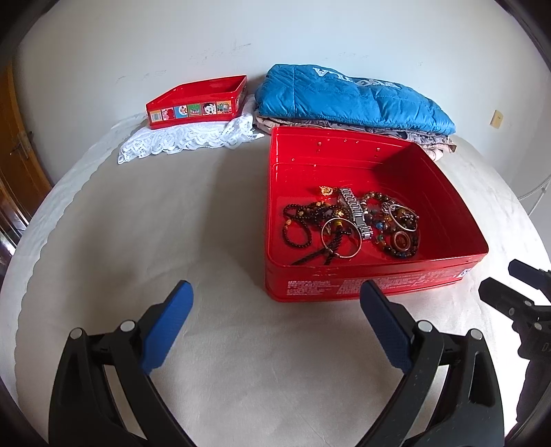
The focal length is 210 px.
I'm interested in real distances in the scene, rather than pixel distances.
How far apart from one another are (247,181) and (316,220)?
0.404 feet

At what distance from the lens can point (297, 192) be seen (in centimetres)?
29.2

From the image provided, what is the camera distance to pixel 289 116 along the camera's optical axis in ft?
1.238

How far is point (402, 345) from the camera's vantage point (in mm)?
60

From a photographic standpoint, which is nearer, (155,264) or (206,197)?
(155,264)

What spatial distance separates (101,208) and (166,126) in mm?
255

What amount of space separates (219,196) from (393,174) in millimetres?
294

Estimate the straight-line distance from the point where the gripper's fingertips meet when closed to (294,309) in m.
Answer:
0.071

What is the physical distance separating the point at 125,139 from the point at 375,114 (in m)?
0.645

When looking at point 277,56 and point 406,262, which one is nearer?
point 406,262

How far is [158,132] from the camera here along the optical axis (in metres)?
0.374

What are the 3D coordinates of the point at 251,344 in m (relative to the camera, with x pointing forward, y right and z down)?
(0.163, -0.022, 0.103)

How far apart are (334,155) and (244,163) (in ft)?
0.488

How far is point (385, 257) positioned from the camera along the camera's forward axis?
0.733 ft

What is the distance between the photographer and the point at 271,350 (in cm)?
16.0

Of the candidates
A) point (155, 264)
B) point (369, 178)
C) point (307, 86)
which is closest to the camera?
point (155, 264)

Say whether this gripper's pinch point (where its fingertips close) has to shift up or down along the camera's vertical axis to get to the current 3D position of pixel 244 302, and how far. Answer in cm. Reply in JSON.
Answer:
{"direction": "down", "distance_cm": 3.7}

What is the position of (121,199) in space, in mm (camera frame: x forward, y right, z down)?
(283, -260, -45)

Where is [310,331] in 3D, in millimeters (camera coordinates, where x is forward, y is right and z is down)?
(171, 30, 94)

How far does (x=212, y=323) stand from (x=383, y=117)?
0.451m

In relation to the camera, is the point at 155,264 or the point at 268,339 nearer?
the point at 268,339

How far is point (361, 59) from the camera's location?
0.468 m

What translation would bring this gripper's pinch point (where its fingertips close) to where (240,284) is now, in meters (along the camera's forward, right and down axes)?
(0.070, -0.035, 0.023)

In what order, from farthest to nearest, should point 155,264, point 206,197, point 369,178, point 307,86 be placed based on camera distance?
point 307,86 > point 369,178 > point 206,197 > point 155,264

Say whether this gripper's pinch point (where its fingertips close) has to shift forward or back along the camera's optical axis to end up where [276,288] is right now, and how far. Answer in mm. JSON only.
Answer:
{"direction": "forward", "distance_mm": 39}

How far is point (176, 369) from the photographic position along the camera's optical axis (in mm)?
141

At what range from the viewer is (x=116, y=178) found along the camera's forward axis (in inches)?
12.76
